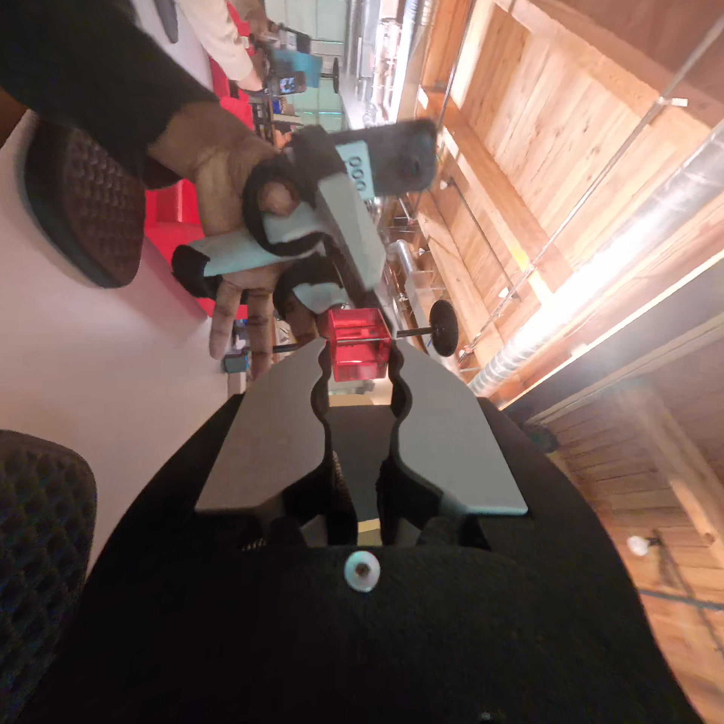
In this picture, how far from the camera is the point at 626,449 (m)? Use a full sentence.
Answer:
The point at 626,449 has a depth from the camera of 2.569 m.
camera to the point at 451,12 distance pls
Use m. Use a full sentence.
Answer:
Relative to the camera, the point at 451,12 sits at a depth of 3.834 m.
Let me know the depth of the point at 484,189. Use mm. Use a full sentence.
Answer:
The point at 484,189 sits 3347 mm from the camera.
